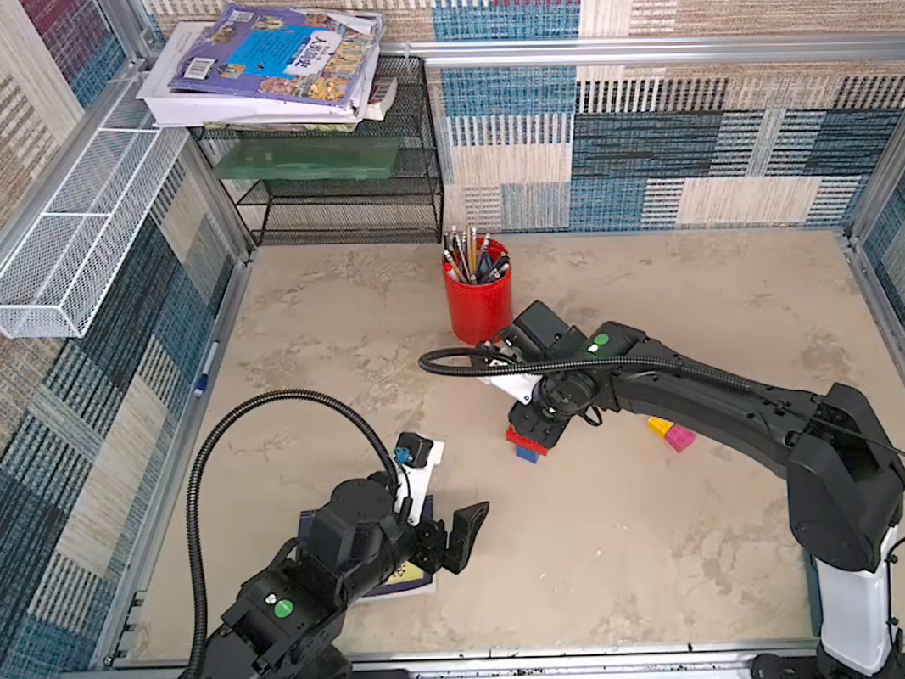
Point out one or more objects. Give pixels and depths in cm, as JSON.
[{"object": "pencils in cup", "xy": [470, 257], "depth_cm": 102.3}, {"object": "dark blue notebook", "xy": [410, 575], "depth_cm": 82.6}]
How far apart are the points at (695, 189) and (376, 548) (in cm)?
86.9
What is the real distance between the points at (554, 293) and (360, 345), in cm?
34.9
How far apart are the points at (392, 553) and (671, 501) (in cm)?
42.8
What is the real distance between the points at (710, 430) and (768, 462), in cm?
5.5
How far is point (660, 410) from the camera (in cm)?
59.0
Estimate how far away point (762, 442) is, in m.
0.522
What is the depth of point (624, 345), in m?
0.645
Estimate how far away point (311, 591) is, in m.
0.603
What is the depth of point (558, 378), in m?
0.713
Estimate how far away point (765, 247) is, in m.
1.230
